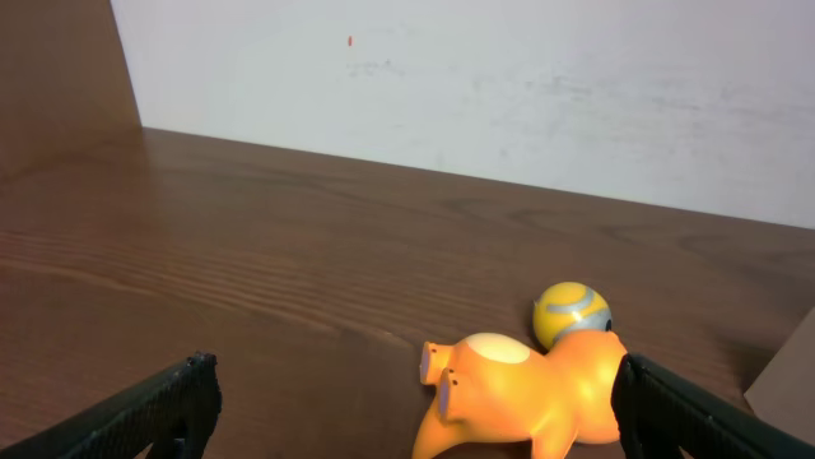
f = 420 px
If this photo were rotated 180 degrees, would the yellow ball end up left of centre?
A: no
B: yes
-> B
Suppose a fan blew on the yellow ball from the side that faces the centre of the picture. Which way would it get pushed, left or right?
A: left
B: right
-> B
